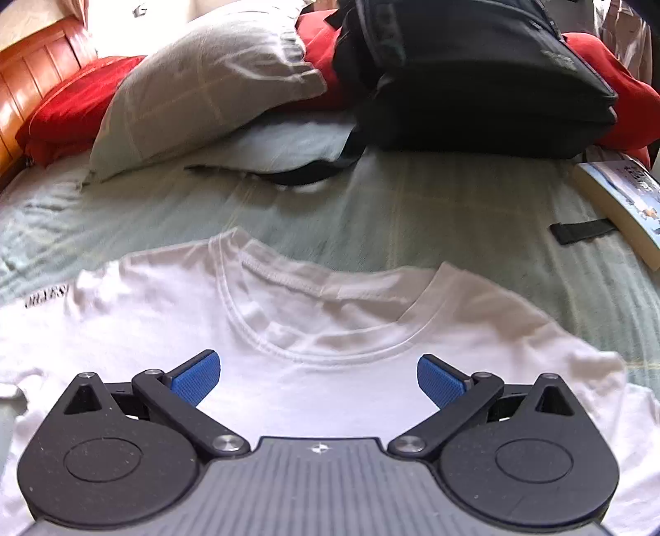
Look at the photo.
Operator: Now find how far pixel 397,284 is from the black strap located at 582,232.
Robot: 23.1 centimeters
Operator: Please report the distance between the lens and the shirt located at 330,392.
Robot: 17.1 centimeters
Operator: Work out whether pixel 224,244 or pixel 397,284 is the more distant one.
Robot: pixel 224,244
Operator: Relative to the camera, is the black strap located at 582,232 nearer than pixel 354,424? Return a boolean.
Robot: false
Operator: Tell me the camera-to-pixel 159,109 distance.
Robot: 35.6 centimeters
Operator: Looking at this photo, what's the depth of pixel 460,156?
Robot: 31.6 centimeters
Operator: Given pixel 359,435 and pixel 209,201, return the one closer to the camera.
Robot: pixel 359,435
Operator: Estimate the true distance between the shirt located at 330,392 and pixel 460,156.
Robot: 30.4 centimeters
